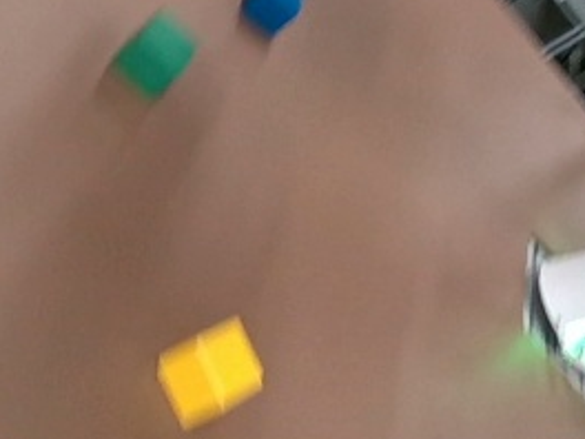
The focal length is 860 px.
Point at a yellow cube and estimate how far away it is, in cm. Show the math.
Position in the image: (211, 373)
Opposite edges: (166, 396), (253, 352)
Apparent size = sqrt((253 - 166)^2 + (396 - 352)^2) = 97 px
Actual size: about 7.2 cm
Depth = focal length * actual size / apparent size = 860 * 7.2 / 97 = 63.8 cm
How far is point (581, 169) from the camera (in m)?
1.612
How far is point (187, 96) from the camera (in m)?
0.833
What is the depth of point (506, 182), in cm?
131.3
